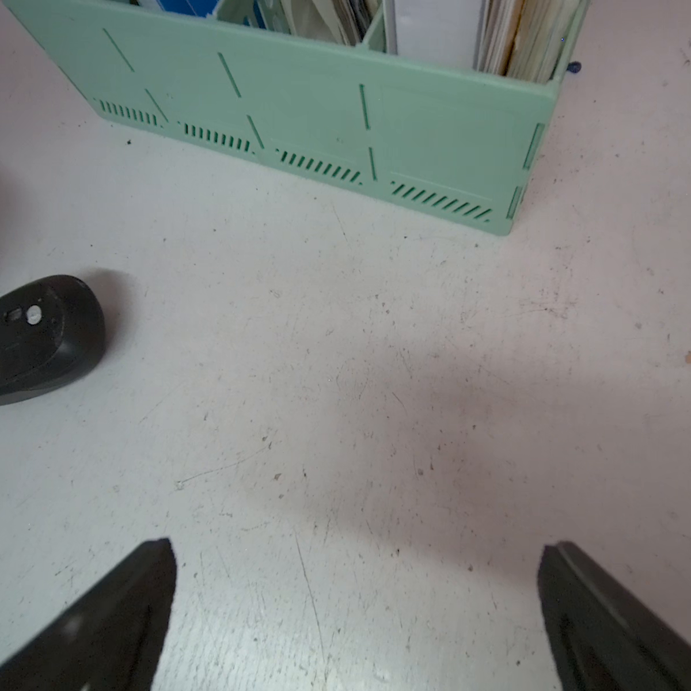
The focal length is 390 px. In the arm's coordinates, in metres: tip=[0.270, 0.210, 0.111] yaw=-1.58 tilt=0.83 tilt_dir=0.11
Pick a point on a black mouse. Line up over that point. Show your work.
Black mouse: at (30, 341)
Spot straight below the gripper: (393, 532)
Error right in the image ~ -0.202 m
Error up in the image ~ 0.091 m
Image right, in the arm's axes = (cos(yaw), sin(yaw)) = (cos(-1.58), sin(-1.58)) = (-0.009, -1.000)
Image up, in the arm's axes = (-sin(yaw), cos(yaw)) = (1.000, -0.009)
Move = error right * image right + error up * image up = -0.202 * (-0.009, -1.000) + 0.091 * (1.000, -0.009) = (0.093, 0.201) m
Goal = tip + move = (0.270, 0.210) + (0.093, 0.201) = (0.363, 0.411) m
Distance to move = sqrt(0.093**2 + 0.201**2) = 0.221 m
Lined up to begin with (within 0.02 m)? 0.221 >= 0.02, so no
